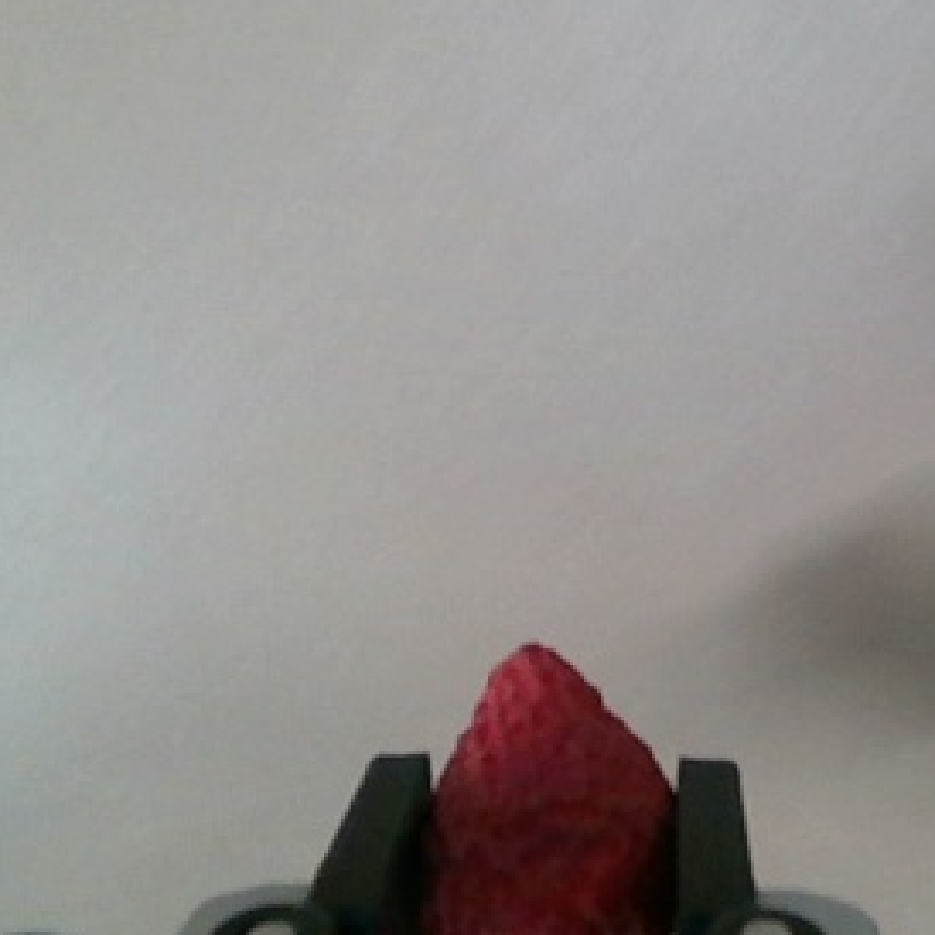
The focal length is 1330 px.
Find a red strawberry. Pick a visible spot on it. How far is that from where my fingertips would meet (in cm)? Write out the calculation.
Where the fingertips would meet: pixel (559, 837), depth ≈ 16.4 cm
Red strawberry: pixel (551, 837), depth ≈ 13.9 cm
Forward = object depth - fingertip depth = 13.9 - 16.4 = -2.5 cm
Right of the fingertips ≈ 0.1 cm
Down from the fingertips ≈ -0.9 cm
Total distance = √(forward² + right² + down²) = √((-2.5)² + 0.1² + (-0.9)²) = 2.7 cm
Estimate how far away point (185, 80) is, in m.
0.235
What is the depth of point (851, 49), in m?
0.191
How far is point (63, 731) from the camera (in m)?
0.288
